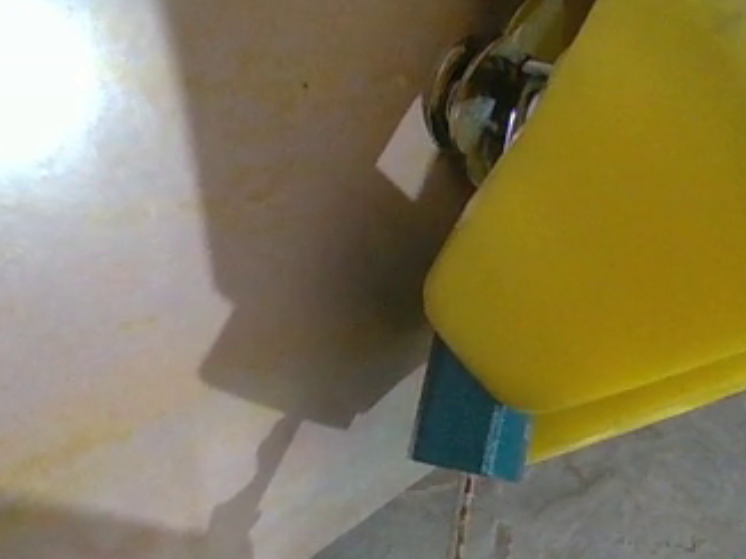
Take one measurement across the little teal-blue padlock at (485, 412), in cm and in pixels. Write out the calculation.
Physical span ≈ 1.1 cm
Edges: (419, 399), (529, 422)
Span in pixels = √((529 − 419)² + (422 − 399)²) = 112 px
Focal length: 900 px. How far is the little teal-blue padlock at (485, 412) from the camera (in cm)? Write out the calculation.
Distance from the camera = focal length × physical span ÷ span in pixels = 900 × 1.1 ÷ 112 = 8.8 cm
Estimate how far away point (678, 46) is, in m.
0.07
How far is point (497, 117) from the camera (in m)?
0.09
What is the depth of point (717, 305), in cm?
7.1
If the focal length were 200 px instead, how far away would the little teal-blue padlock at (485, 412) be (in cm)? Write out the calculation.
Distance from the camera = focal length × physical span ÷ span in pixels = 200 × 1.1 ÷ 112 = 2.0 cm
